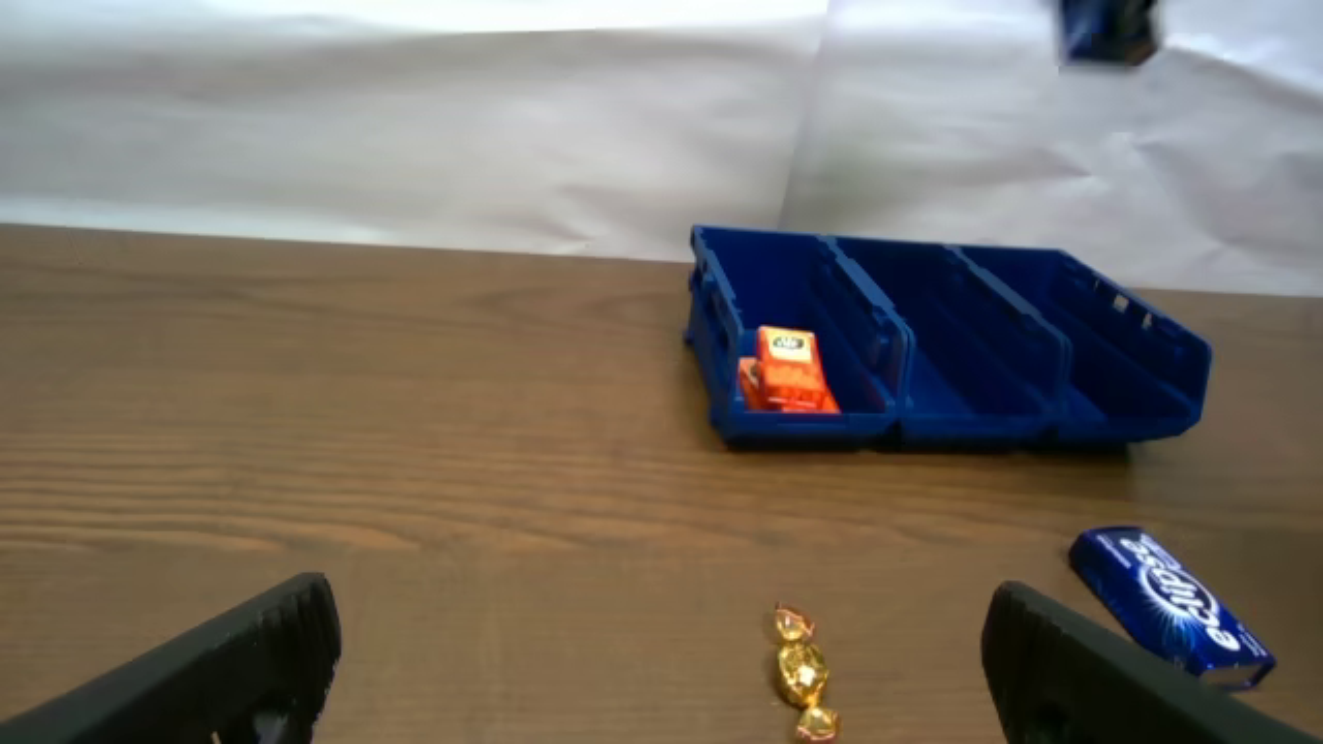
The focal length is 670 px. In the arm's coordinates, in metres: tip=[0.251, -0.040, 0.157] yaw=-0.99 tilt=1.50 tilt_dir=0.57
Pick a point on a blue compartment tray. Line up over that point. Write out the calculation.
Blue compartment tray: pixel (993, 422)
Spot straight below the gripper: below the image
Error right in the image ~ 0.203 m
Error up in the image ~ 0.270 m
Image right, in the arm's axes = (cos(yaw), sin(yaw)) = (cos(-0.99), sin(-0.99)) = (0.549, -0.836)
Image up, in the arm's axes = (-sin(yaw), cos(yaw)) = (0.836, 0.549)
Move = error right * image right + error up * image up = 0.203 * (0.549, -0.836) + 0.270 * (0.836, 0.549) = (0.337, -0.021) m
Goal = tip + move = (0.251, -0.040) + (0.337, -0.021) = (0.588, -0.061) m
Length of the move = sqrt(0.337**2 + (-0.021)**2) = 0.338 m
Lined up already (within 0.02 m)? 0.338 >= 0.02, so no
